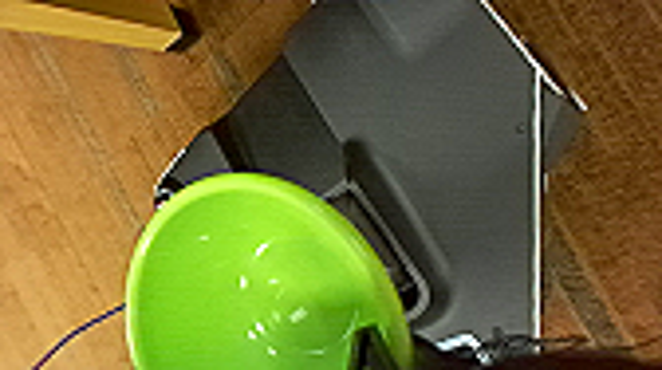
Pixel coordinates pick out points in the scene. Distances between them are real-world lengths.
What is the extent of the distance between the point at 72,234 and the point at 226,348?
1.537 metres

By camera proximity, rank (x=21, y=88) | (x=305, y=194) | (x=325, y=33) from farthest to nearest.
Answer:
1. (x=21, y=88)
2. (x=325, y=33)
3. (x=305, y=194)

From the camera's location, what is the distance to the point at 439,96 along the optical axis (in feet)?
1.311

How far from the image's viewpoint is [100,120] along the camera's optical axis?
3.711ft

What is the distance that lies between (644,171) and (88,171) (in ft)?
4.875

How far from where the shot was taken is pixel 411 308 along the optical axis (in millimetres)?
415

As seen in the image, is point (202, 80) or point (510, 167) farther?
point (202, 80)

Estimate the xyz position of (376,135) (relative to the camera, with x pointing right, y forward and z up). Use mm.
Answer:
(57, 440, 61)

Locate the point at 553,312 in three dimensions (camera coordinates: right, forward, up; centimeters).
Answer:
(41.5, 66.0, -23.9)

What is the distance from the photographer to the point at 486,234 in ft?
1.278

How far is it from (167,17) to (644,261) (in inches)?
40.83

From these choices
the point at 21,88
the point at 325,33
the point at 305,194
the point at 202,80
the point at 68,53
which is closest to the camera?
the point at 305,194

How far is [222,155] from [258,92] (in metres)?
0.118

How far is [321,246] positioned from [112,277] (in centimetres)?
144.4

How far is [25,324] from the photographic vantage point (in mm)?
1733

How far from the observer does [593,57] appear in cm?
55.9

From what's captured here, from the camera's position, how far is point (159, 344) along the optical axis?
150mm

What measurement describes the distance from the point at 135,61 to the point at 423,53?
904 millimetres

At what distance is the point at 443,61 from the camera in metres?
0.393

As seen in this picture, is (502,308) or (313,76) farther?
(313,76)

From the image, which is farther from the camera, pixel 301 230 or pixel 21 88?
pixel 21 88

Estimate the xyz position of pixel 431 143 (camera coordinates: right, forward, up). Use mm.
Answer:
(116, 409, 48)

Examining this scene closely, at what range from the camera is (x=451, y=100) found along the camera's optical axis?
39.4 cm
